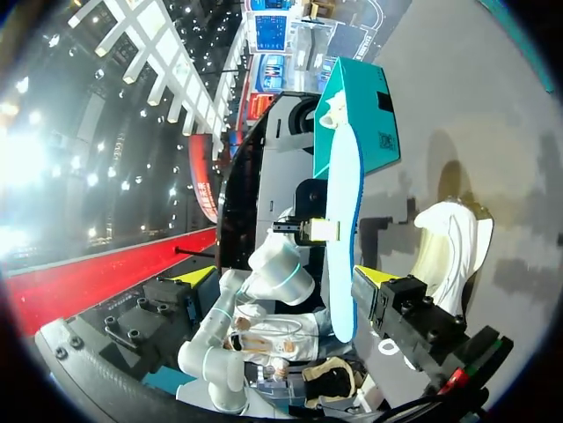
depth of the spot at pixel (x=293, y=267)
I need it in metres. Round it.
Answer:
0.43 metres
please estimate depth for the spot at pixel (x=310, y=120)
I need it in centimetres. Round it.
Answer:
273 centimetres
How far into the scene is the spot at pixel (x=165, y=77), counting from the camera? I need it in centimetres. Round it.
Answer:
417 centimetres
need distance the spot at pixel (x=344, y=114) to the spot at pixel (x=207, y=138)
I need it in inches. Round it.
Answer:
255 inches
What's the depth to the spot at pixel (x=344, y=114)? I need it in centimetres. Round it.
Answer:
53 centimetres
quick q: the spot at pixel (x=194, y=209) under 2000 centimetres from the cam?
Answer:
yes
